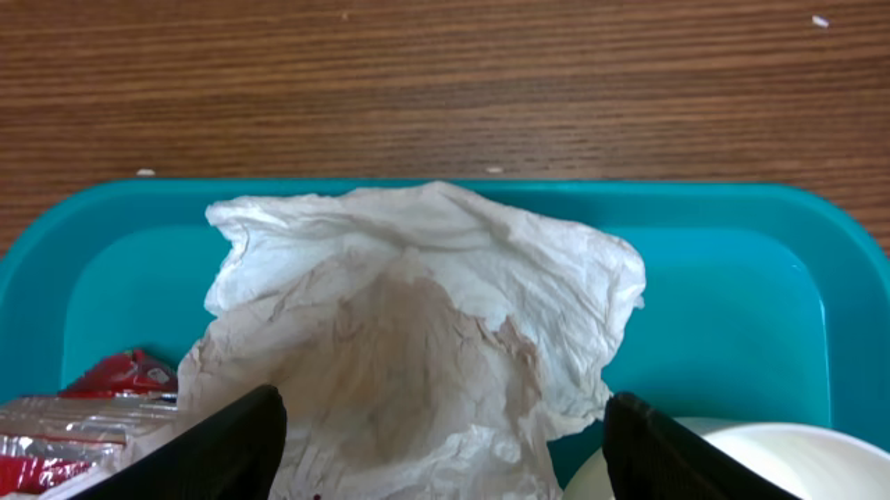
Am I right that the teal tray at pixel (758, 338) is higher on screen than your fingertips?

Yes.

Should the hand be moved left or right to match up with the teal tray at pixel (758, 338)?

right

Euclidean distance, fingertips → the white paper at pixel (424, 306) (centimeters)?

Something like 4.6 cm.

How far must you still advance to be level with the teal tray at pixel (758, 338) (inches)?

Around 2.4 in forward.

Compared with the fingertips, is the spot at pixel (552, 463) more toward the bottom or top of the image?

The spot at pixel (552, 463) is nearer the bottom of the image than the fingertips.

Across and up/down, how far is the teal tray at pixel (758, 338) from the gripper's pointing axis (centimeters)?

Move 11.4 cm right and 2.7 cm down.

